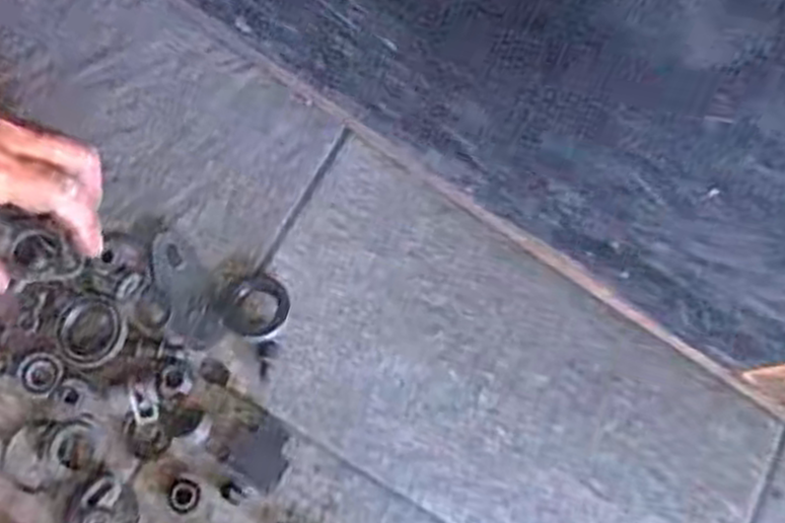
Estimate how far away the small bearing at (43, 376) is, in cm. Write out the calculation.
Endpoints: (17, 373), (64, 373)
Real size ~ 2.6 cm
Size in the image = 64 - 17 = 47 px
Focal length ~ 810 px
Distance from the camera = focal length * real size / size in the image = 810 * 2.6 / 47 = 44.8 cm
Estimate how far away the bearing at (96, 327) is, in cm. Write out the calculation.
Endpoints: (92, 295), (92, 368)
Real size ~ 4.1 cm
Size in the image = 368 - 295 = 73 px
Distance from the camera = focal length * real size / size in the image = 810 * 4.1 / 73 = 45.5 cm
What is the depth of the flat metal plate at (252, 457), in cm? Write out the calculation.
Endpoints: (282, 422), (241, 479)
Real size ~ 3.7 cm
Size in the image = sqrt((282 - 241)**2 + (479 - 422)**2) = 70 px
Distance from the camera = focal length * real size / size in the image = 810 * 3.7 / 70 = 42.8 cm
